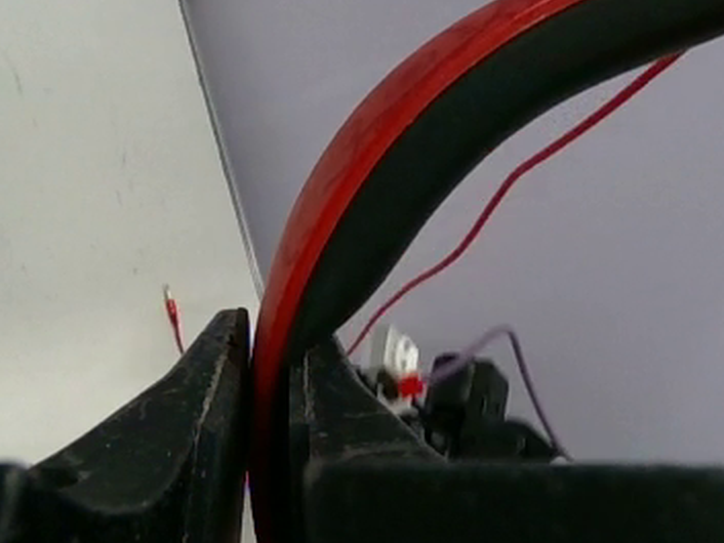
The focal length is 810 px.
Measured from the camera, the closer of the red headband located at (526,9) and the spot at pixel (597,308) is the red headband located at (526,9).
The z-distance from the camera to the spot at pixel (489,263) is 864 millimetres.
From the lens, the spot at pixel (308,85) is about 919 millimetres away.
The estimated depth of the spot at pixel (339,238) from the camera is 115 millimetres.
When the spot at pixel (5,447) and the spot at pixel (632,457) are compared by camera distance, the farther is the spot at pixel (632,457).
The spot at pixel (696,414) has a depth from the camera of 802 millimetres.
